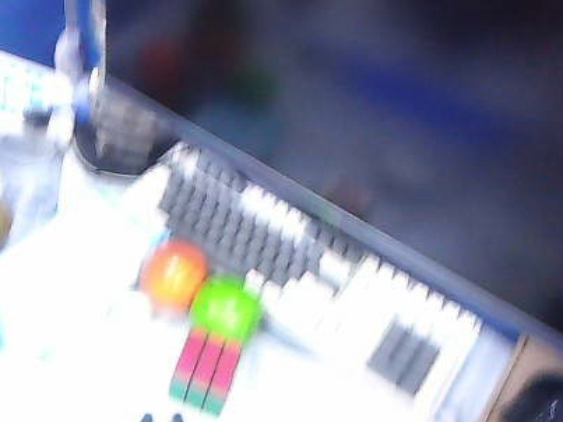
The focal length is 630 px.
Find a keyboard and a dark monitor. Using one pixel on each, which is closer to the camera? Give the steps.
Keyboard: at (338, 299), depth ≈ 72.9 cm
Dark monitor: at (415, 24), depth ≈ 47.9 cm
Depths: 47.9 < 72.9
Answer: dark monitor
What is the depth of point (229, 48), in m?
0.599
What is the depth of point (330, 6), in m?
0.512
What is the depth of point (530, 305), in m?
0.562
